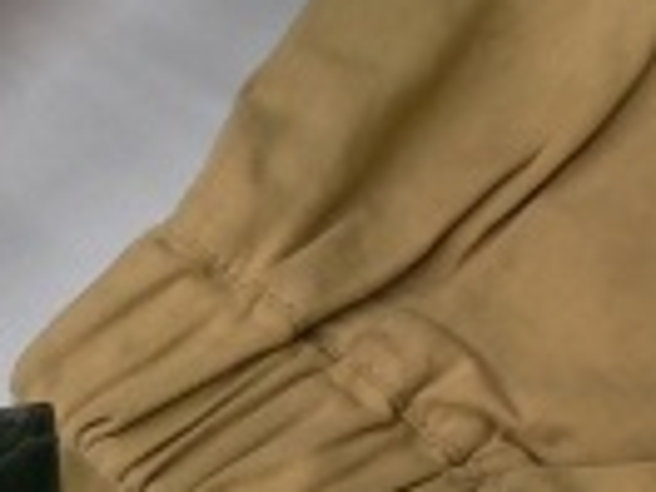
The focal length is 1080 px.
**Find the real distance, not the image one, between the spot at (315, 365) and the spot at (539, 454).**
3.8 centimetres

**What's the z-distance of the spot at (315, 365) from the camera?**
17.0 centimetres

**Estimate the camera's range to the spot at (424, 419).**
15.9 centimetres

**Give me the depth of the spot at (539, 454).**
15.3 centimetres

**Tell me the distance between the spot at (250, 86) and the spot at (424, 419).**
8.6 centimetres

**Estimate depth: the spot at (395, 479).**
15.1 centimetres

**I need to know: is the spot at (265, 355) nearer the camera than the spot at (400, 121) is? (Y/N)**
Y

